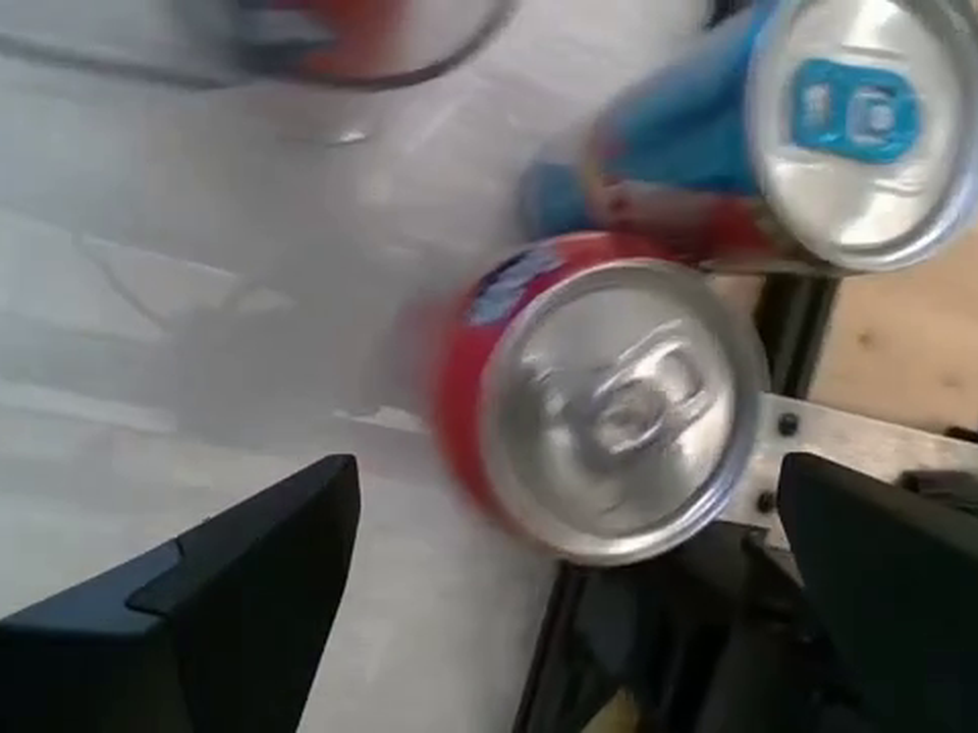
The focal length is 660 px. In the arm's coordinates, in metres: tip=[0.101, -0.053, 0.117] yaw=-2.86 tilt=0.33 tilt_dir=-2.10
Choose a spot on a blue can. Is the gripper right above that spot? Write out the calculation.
Blue can: pixel (809, 133)
Where the gripper would land: (545, 448)
Error right in the picture ≈ 0.044 m
Error up in the picture ≈ 0.058 m
Picture right, in the arm's axes = (cos(yaw), sin(yaw)) = (cos(-2.86), sin(-2.86)) = (-0.961, -0.278)
Picture up, in the arm's axes = (-sin(yaw), cos(yaw)) = (0.278, -0.961)
Move = error right · picture right + error up · picture up = 0.044 · (-0.961, -0.278) + 0.058 · (0.278, -0.961) = (-0.026, -0.068) m
Target = tip + move = (0.101, -0.053) + (-0.026, -0.068) = (0.075, -0.121) m
Distance to move = √((-0.026)² + (-0.068)²) = 0.073 m
Lined up (within 0.02 m)? 0.073 ≥ 0.02, so no
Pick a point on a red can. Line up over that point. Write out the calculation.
Red can: pixel (606, 398)
Where the gripper would land: (545, 448)
Error right in the picture ≈ 0.011 m
Error up in the picture ≈ 0.010 m
Picture right, in the arm's axes = (cos(yaw), sin(yaw)) = (cos(-2.86), sin(-2.86)) = (-0.961, -0.278)
Picture up, in the arm's axes = (-sin(yaw), cos(yaw)) = (0.278, -0.961)
Move = error right · picture right + error up · picture up = 0.011 · (-0.961, -0.278) + 0.010 · (0.278, -0.961) = (-0.008, -0.013) m
Target = tip + move = (0.101, -0.053) + (-0.008, -0.013) = (0.093, -0.066) m
Distance to move = √((-0.008)² + (-0.013)²) = 0.015 m
Lined up to begin with (within 0.02 m)? 0.015 < 0.02, so yes
